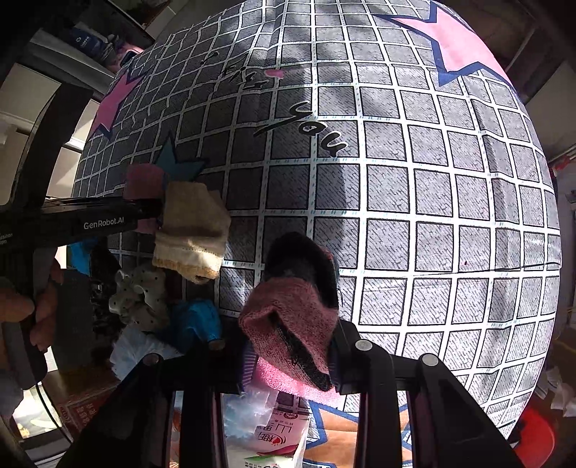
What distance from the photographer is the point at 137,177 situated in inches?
6.68

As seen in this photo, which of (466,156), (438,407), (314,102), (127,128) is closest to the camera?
(438,407)

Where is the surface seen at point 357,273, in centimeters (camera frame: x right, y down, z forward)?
(4.8, 1.9, 15.4)

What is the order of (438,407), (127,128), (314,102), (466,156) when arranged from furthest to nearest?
(127,128)
(314,102)
(466,156)
(438,407)

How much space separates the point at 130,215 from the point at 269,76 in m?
0.188

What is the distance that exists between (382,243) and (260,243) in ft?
0.303

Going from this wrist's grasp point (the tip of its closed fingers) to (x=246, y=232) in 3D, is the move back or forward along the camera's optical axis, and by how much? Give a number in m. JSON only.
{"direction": "forward", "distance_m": 0.048}

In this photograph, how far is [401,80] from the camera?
0.482ft

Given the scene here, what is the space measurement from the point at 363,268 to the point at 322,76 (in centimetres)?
18.2

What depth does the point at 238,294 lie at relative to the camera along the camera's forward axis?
176mm

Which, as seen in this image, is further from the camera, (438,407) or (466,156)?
(466,156)

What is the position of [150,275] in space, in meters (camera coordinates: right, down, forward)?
(-0.132, 0.028, 0.179)

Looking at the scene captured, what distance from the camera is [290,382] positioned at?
0.357 ft

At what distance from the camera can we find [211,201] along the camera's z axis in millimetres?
167

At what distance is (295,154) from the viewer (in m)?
0.170

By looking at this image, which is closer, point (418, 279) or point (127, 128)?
point (418, 279)

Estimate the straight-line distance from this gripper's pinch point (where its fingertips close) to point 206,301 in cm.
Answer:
8.4

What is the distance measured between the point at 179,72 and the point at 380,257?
35.7 centimetres

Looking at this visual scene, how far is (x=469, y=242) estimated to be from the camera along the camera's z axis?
0.426ft

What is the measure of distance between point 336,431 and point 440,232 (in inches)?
7.57

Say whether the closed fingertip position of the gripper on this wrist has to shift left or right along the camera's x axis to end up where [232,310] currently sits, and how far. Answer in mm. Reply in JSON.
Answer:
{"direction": "left", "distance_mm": 50}

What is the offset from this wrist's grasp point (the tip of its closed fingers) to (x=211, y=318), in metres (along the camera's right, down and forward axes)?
(-0.065, 0.023, 0.038)

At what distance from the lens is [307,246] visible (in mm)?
108

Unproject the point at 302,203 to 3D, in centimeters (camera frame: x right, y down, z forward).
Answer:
(1.0, -3.2, 16.6)

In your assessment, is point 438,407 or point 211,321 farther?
point 211,321

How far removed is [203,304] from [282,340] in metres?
0.110

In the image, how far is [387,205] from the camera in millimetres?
150
